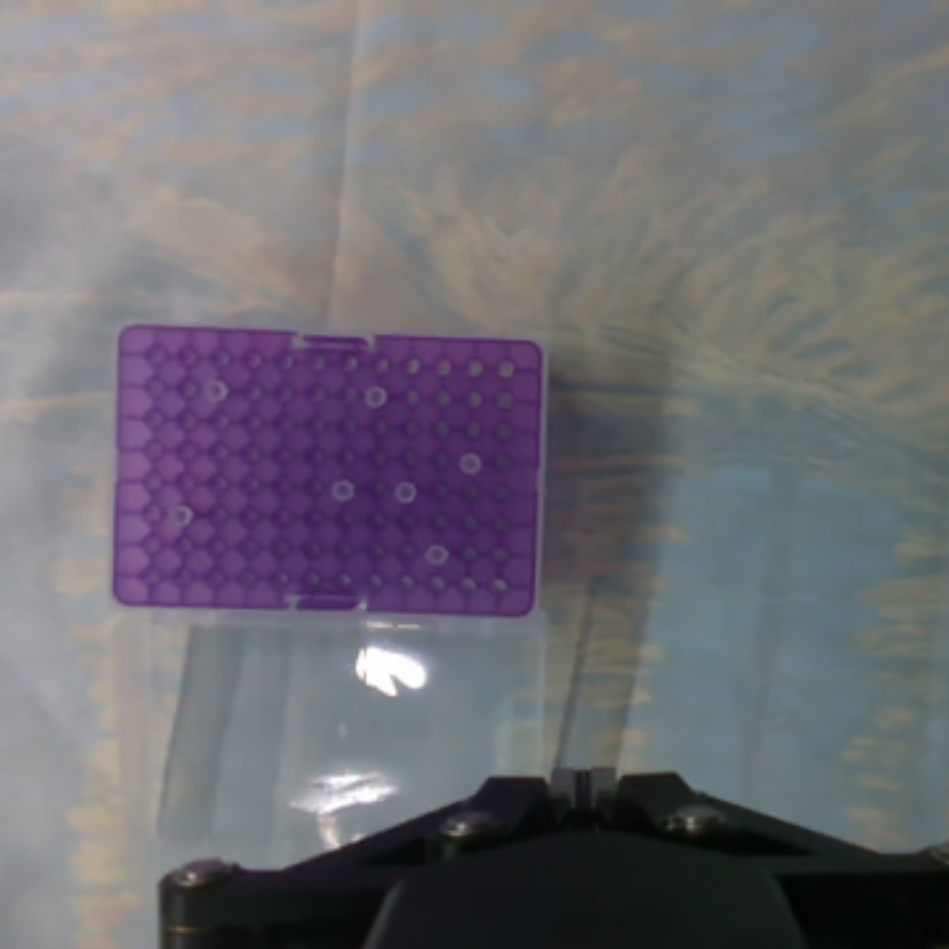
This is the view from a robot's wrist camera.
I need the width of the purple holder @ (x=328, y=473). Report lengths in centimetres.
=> 7.7 cm
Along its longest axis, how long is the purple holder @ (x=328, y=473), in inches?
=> 4.7 in
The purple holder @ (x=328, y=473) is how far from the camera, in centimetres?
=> 33.9 cm
